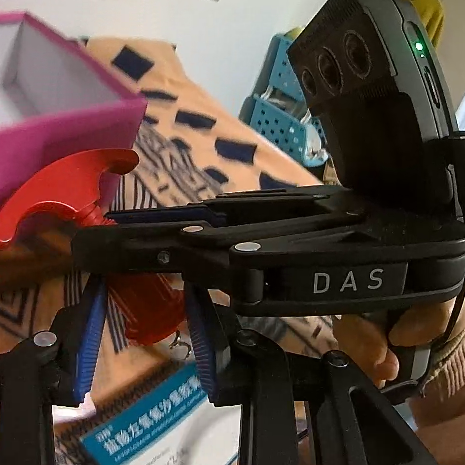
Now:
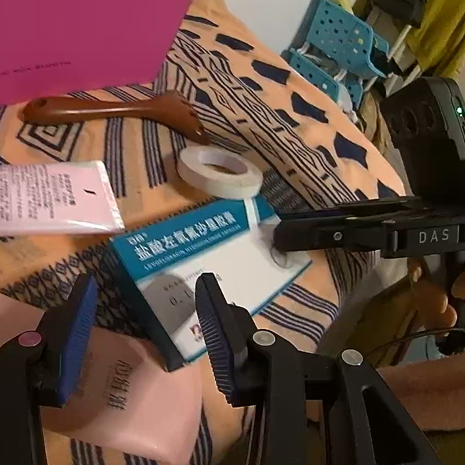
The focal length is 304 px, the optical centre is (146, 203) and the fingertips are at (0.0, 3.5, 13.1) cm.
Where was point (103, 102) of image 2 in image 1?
[58, 253]
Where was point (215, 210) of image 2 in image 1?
[179, 379]
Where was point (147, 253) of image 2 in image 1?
[115, 446]
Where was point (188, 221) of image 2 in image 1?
[152, 401]
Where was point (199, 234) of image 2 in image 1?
[163, 413]
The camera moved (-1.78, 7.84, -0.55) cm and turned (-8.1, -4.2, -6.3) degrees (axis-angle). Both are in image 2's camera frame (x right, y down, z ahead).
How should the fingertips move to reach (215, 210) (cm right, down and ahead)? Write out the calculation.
Match in image 1: (179, 379)
Lens distortion: too large to triangulate
Estimated depth ≈ 17.2 cm
Right of the camera = (x − centre x) × depth ÷ focal length = (215 − 146) × 17.2 ÷ 304 = 3.9 cm
Down from the camera = (y − centre y) × depth ÷ focal length = (210 − 203) × 17.2 ÷ 304 = 0.4 cm
Offset = (right, down, depth) − fingertips = (3.9, 0.4, 17.2) − (0.0, 3.5, 13.1) = (3.9, -3.1, 4.1) cm
Is that point where the fingertips would close? no
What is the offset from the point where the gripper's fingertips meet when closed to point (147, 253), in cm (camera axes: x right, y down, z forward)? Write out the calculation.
Match in image 1: (115, 446)
Lens distortion: too large to triangulate
Estimated depth ≈ 13.9 cm
Right of the camera = (x − centre x) × depth ÷ focal length = (147 − 146) × 13.9 ÷ 304 = 0.0 cm
Down from the camera = (y − centre y) × depth ÷ focal length = (253 − 203) × 13.9 ÷ 304 = 2.3 cm
Offset = (right, down, depth) − fingertips = (0.0, 2.3, 13.9) − (0.0, 3.5, 13.1) = (0.0, -1.2, 0.8) cm
Is that point where the fingertips would close? maybe
